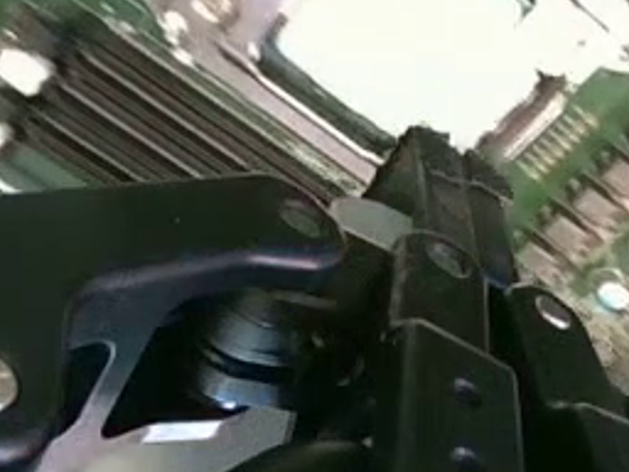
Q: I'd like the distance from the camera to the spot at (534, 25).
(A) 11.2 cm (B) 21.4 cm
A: B
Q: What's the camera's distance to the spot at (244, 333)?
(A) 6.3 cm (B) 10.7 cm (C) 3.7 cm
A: B
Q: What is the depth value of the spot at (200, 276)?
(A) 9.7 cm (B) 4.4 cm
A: A
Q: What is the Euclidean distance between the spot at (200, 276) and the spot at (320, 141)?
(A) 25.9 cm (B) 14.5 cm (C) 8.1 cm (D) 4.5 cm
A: B
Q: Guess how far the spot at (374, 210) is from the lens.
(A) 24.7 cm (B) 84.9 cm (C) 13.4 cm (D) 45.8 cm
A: C
